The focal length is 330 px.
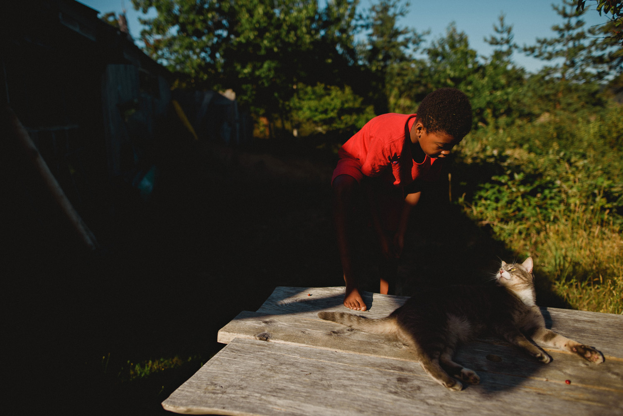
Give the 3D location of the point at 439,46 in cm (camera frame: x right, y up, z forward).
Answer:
(624, 789, 1620)

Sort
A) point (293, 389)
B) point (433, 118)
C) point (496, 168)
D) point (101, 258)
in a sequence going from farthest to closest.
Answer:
point (496, 168) → point (101, 258) → point (433, 118) → point (293, 389)

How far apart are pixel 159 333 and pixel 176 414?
0.84 m

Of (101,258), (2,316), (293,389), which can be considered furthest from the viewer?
(101,258)

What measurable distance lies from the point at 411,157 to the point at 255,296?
2.61 metres

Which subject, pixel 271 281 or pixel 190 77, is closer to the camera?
pixel 271 281

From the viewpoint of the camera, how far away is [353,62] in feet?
59.4

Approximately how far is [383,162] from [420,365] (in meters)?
1.32

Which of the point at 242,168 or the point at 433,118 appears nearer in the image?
the point at 433,118

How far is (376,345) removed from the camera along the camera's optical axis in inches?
68.3

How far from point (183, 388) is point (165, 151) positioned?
9.01 m

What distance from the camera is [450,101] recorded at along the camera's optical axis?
2.12 meters

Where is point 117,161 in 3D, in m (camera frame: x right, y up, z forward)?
(-3.61, 0.86, 6.17)

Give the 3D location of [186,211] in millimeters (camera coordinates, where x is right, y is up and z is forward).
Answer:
(-2569, -77, 6805)

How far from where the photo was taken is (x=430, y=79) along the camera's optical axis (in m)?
15.4

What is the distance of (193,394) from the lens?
1326 mm

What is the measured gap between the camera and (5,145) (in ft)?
12.4

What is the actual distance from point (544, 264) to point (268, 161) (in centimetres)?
961

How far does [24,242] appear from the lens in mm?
4133

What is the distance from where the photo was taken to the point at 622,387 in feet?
4.41

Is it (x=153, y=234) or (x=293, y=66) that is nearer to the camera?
(x=153, y=234)

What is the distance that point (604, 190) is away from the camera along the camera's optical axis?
466cm

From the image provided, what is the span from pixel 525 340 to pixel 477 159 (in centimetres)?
486
